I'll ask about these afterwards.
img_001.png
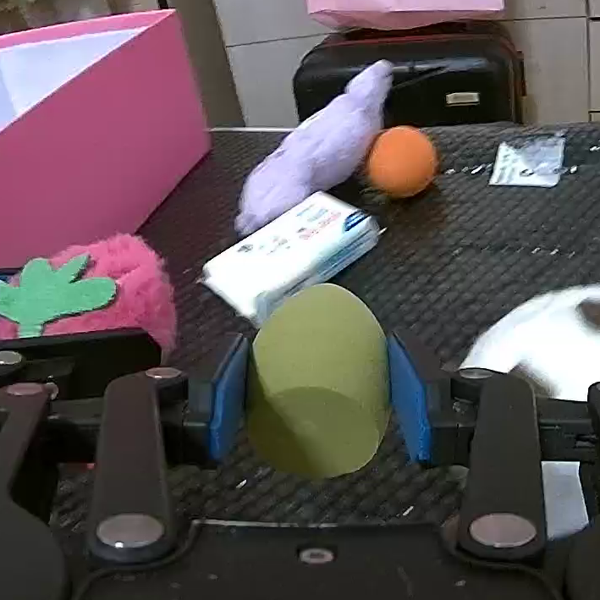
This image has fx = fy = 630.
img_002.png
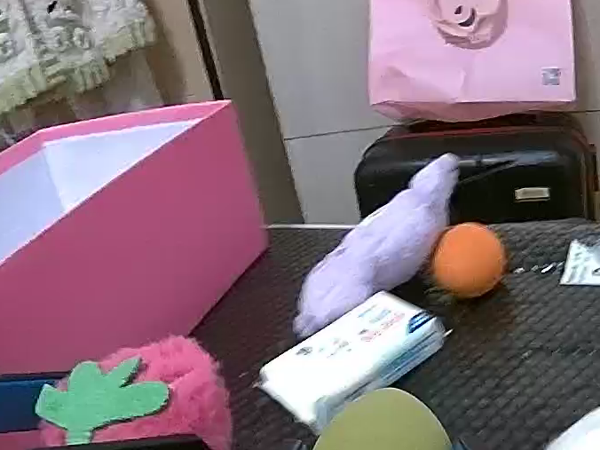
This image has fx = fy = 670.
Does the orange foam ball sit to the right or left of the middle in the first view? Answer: right
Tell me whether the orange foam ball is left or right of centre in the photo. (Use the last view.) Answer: right
